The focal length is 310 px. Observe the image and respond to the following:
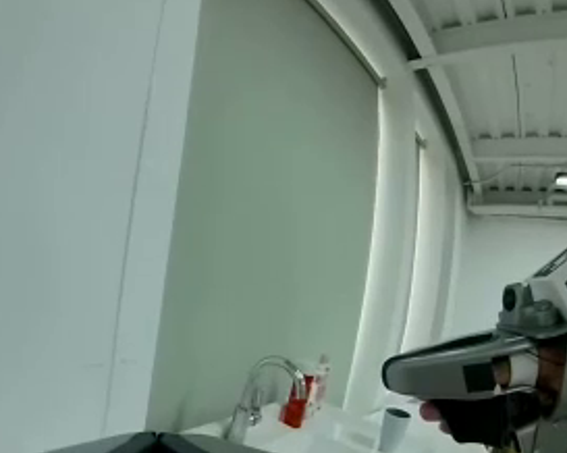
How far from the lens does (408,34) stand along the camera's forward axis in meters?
2.054

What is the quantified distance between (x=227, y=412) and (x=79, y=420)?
26.55 inches

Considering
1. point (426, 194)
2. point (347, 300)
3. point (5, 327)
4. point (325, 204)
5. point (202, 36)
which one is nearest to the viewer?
point (5, 327)

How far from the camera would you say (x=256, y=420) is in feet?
2.483

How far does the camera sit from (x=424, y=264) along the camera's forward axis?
2.953 m

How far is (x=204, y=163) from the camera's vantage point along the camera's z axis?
87.4cm

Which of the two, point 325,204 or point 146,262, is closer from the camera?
point 146,262

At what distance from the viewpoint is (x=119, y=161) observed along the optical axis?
0.512 metres

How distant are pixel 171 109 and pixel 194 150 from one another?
23.2 cm

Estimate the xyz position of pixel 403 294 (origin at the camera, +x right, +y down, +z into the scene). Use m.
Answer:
(0.821, 0.426, 2.164)

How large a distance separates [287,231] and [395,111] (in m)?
1.438

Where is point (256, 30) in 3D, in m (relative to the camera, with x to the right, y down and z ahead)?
(-0.056, -0.722, 1.114)

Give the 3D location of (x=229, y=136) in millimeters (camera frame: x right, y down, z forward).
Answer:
(-154, -281, 967)

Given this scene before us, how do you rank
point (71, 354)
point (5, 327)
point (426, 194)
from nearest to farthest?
point (5, 327)
point (71, 354)
point (426, 194)

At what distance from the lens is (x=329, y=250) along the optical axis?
5.129 ft

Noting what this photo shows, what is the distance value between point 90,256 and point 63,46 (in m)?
0.378

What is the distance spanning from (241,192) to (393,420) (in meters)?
0.847

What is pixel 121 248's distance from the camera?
0.510 metres

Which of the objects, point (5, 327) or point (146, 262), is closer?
point (5, 327)

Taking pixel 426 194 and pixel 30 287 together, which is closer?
pixel 30 287

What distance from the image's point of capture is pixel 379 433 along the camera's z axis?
95.8cm

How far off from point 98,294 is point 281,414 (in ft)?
2.535

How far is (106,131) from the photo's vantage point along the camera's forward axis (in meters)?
0.492
